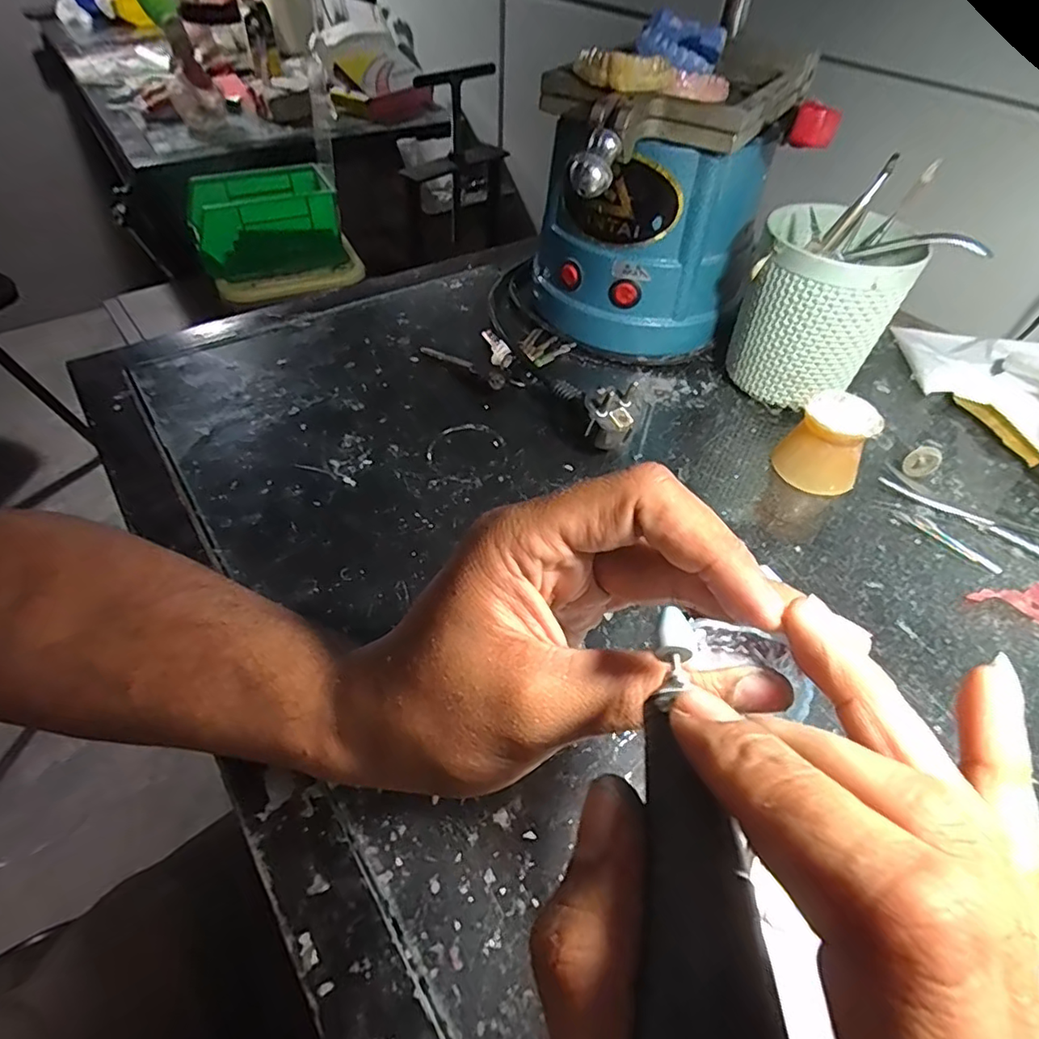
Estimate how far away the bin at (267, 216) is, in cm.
72.2
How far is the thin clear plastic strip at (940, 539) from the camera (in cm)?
34.1
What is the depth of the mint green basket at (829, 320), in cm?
40.3
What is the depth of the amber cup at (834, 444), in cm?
36.1
